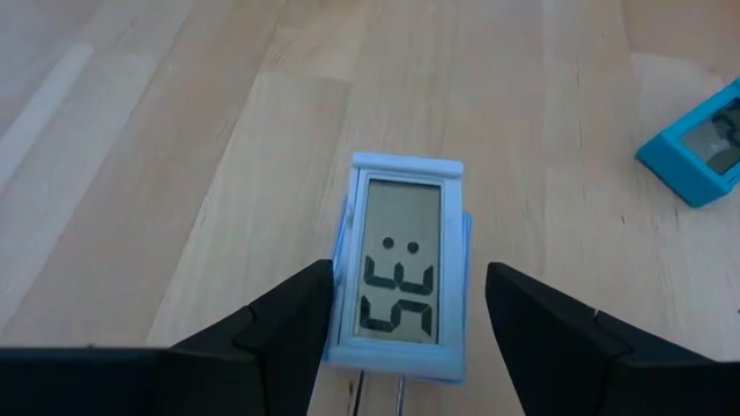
In the real world, the longest dimension of the small white digital display at (397,312) is about 2 inches.
The distance between the lens and the small white digital display at (397,312) is 4 inches.
